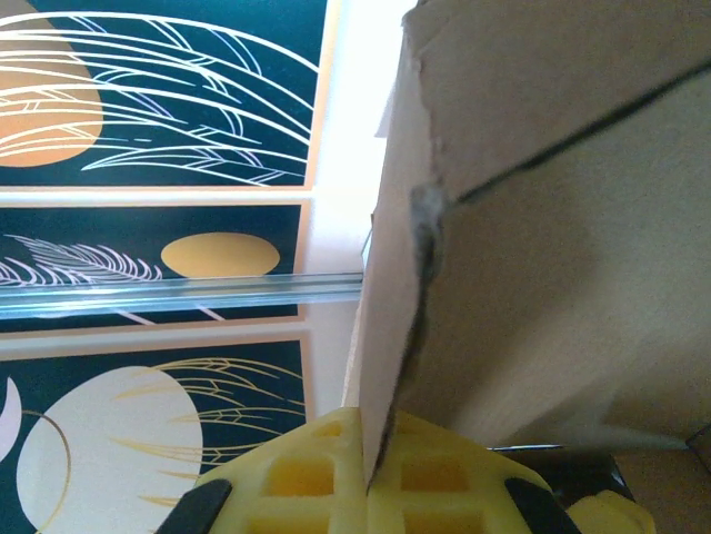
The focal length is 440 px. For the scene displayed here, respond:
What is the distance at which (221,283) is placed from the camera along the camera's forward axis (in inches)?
29.73

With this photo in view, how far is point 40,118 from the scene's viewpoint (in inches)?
15.94

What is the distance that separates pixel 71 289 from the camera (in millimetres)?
706

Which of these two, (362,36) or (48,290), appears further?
(48,290)

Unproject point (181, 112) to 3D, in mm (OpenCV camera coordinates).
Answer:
(-168, -153, 421)

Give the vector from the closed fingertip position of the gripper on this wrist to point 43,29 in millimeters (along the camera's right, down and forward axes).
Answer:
(-239, -218, 238)

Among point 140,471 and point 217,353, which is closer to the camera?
point 140,471

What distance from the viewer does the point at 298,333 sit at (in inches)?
30.45

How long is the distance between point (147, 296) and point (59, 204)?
0.805 feet

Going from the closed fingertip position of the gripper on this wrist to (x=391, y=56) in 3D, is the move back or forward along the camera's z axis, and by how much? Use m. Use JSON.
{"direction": "forward", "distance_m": 0.300}

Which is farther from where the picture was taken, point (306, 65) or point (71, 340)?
point (71, 340)

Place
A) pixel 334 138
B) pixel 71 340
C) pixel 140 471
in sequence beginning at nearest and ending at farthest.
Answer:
pixel 334 138
pixel 140 471
pixel 71 340

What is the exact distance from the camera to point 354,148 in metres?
0.50

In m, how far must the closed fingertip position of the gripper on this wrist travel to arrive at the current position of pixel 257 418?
0.66

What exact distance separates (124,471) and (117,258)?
31.4cm

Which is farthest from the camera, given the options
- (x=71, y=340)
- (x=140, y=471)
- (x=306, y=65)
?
(x=71, y=340)

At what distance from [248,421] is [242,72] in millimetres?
523

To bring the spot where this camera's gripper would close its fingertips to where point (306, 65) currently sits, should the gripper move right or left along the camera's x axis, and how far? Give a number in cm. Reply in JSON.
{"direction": "left", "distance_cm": 4.6}

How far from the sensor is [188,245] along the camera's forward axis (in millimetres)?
647

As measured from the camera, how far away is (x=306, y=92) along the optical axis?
42.0 centimetres

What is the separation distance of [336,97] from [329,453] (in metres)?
0.41

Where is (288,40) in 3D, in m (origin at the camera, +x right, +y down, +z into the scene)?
(-0.056, -0.194, 0.366)

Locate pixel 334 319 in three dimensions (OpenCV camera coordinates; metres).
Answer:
(-0.037, 0.087, 0.795)

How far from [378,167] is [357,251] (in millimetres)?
220

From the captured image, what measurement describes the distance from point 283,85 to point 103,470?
600mm

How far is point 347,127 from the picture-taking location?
0.47 m

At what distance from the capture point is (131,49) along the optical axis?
0.35 m
